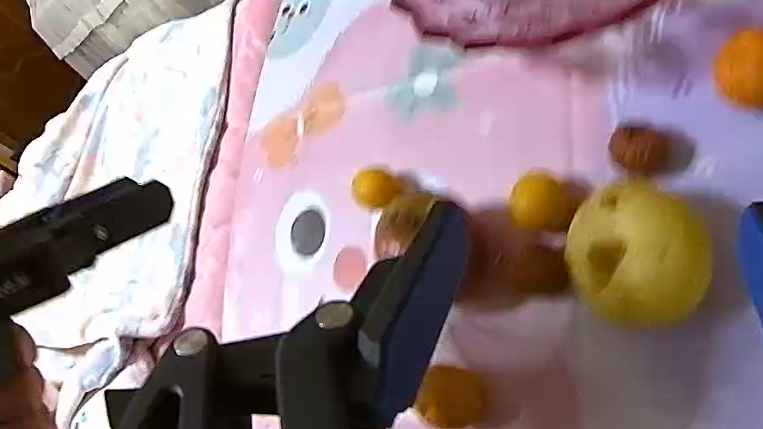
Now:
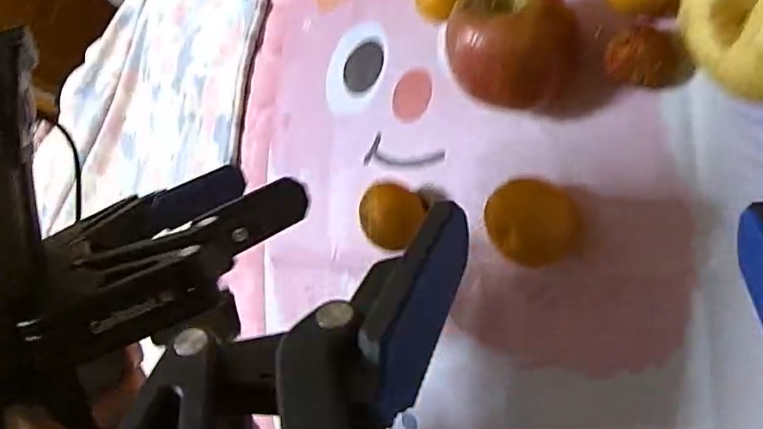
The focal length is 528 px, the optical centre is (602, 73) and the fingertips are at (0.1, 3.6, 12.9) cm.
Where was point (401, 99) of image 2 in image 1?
[340, 269]
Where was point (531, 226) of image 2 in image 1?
[445, 406]
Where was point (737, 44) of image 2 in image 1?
[608, 286]
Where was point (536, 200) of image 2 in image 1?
[449, 386]
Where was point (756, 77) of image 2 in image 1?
[624, 310]
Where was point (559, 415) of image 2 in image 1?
out of view
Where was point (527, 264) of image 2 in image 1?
[446, 428]
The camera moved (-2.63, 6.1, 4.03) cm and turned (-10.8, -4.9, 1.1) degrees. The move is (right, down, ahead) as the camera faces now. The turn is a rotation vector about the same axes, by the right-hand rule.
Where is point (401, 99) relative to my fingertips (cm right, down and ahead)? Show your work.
Match in image 1: (340, 269)
Lens distortion: too large to triangulate
Estimated depth ≈ 31.0 cm
Right of the camera ≈ -12.5 cm
Down from the camera ≈ 1.6 cm
Offset = (right, down, depth) − fingertips = (-12.5, 1.6, 31.0) − (0.1, 3.6, 12.9) = (-12.6, -2.0, 18.1) cm
If I closed now, would that point be between the fingertips? no
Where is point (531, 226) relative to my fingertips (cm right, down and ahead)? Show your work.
Match in image 1: (445, 406)
Lens distortion: too large to triangulate
Estimated depth ≈ 21.5 cm
Right of the camera ≈ -3.0 cm
Down from the camera ≈ 6.4 cm
Offset = (right, down, depth) − fingertips = (-3.0, 6.4, 21.5) − (0.1, 3.6, 12.9) = (-3.1, 2.8, 8.6) cm
If I closed now, would that point be between the fingertips? no
